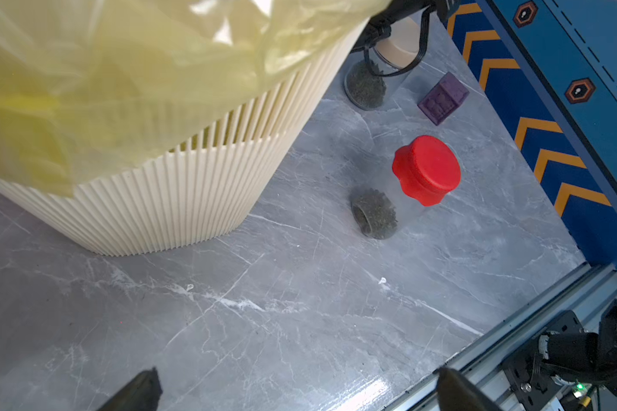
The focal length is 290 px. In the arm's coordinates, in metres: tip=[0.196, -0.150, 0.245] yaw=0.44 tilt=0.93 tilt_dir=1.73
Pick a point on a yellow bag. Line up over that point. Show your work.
Yellow bag: at (63, 72)
Where the gripper would land: (221, 366)
Offset right in the picture ≈ -0.068 m
Offset up in the picture ≈ 0.059 m
Picture right, in the arm's axes = (cos(yaw), sin(yaw)) = (cos(0.44), sin(0.44)) = (0.905, 0.426)
Picture up, in the arm's axes = (-sin(yaw), cos(yaw)) = (-0.426, 0.905)
Move = offset right · picture right + offset up · picture up = -0.068 · (0.905, 0.426) + 0.059 · (-0.426, 0.905) = (-0.087, 0.024) m
Goal = tip + move = (0.196, -0.150) + (-0.087, 0.024) = (0.109, -0.126) m
Distance to move = √((-0.087)² + 0.024²) = 0.090 m
Already lined up (within 0.02 m)? 0.090 ≥ 0.02, so no
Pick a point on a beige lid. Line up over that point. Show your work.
Beige lid: at (397, 48)
Where the gripper would land: (221, 366)
Offset right in the picture ≈ 0.184 m
Offset up in the picture ≈ 0.370 m
Picture right, in the arm's axes = (cos(yaw), sin(yaw)) = (cos(0.44), sin(0.44)) = (0.905, 0.426)
Picture up, in the arm's axes = (-sin(yaw), cos(yaw)) = (-0.426, 0.905)
Move = offset right · picture right + offset up · picture up = 0.184 · (0.905, 0.426) + 0.370 · (-0.426, 0.905) = (0.009, 0.413) m
Goal = tip + move = (0.196, -0.150) + (0.009, 0.413) = (0.205, 0.263) m
Distance to move = √(0.009² + 0.413²) = 0.413 m
Already lined up (within 0.02 m)? 0.413 ≥ 0.02, so no
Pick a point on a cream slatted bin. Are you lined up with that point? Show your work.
Cream slatted bin: at (178, 201)
Where the gripper would land: (221, 366)
Offset right in the picture ≈ -0.055 m
Offset up in the picture ≈ 0.100 m
Picture right, in the arm's axes = (cos(yaw), sin(yaw)) = (cos(0.44), sin(0.44)) = (0.905, 0.426)
Picture up, in the arm's axes = (-sin(yaw), cos(yaw)) = (-0.426, 0.905)
Move = offset right · picture right + offset up · picture up = -0.055 · (0.905, 0.426) + 0.100 · (-0.426, 0.905) = (-0.092, 0.067) m
Goal = tip + move = (0.196, -0.150) + (-0.092, 0.067) = (0.104, -0.083) m
Distance to move = √((-0.092)² + 0.067²) = 0.114 m
Lined up (within 0.02 m)? 0.114 ≥ 0.02, so no
